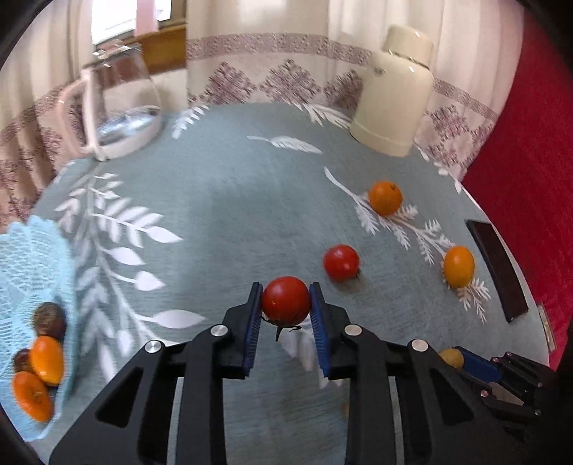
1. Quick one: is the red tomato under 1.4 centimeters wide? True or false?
False
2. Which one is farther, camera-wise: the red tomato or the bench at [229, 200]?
bench
